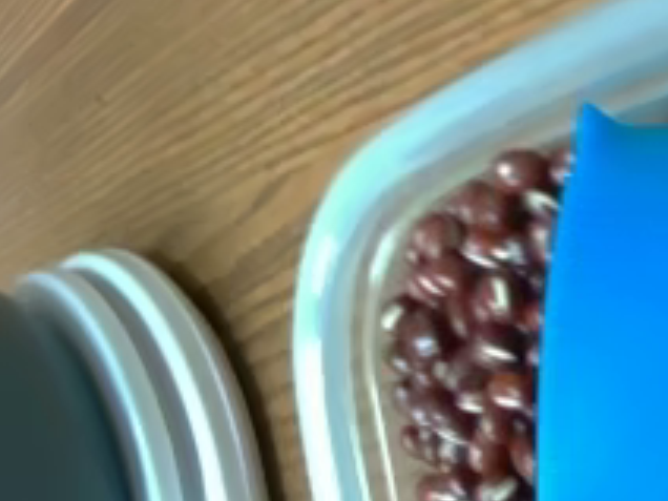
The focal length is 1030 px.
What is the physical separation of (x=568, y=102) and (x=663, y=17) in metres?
0.02

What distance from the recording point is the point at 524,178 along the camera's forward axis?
0.13 metres

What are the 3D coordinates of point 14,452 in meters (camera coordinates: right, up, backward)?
(-0.084, -0.055, -0.298)

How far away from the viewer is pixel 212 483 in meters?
0.32

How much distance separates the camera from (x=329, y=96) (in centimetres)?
28.6

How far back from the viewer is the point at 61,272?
36.4 cm

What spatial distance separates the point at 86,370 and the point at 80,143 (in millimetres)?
119

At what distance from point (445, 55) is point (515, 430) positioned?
0.13 metres

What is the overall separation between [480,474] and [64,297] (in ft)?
0.75

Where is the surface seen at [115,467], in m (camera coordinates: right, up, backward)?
(-0.063, -0.065, -0.321)

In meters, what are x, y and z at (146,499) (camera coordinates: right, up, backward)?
(-0.054, -0.074, -0.320)

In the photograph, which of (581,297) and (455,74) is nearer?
(581,297)

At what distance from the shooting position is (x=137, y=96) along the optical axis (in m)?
0.38

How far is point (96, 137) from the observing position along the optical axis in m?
0.41

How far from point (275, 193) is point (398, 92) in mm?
65

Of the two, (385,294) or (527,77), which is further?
(385,294)

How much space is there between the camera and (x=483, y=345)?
0.14 m

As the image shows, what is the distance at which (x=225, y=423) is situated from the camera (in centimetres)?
32.7

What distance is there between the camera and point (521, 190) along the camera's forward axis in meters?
0.13

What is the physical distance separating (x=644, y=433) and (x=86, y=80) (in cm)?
35.2

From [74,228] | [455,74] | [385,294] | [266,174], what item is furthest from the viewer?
[74,228]

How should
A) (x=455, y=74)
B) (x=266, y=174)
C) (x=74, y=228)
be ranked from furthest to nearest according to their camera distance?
(x=74, y=228) > (x=266, y=174) > (x=455, y=74)

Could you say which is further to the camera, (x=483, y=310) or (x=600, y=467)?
(x=483, y=310)
